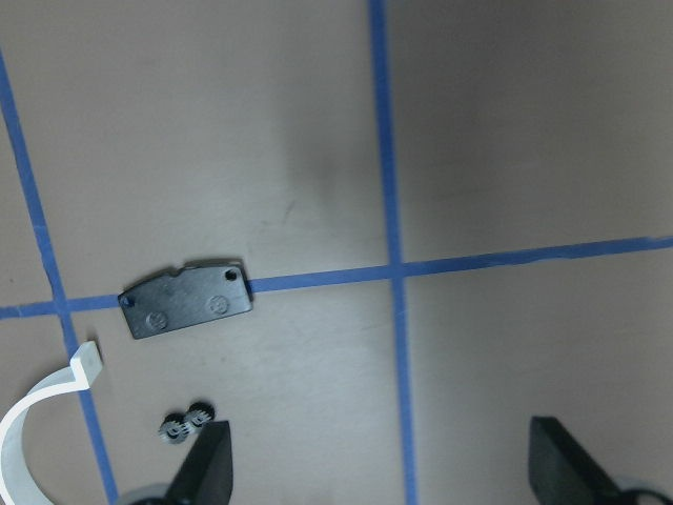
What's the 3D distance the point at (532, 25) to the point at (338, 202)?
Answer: 16.2 centimetres
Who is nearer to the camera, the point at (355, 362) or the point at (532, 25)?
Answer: the point at (532, 25)
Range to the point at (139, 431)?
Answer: 37.7 centimetres
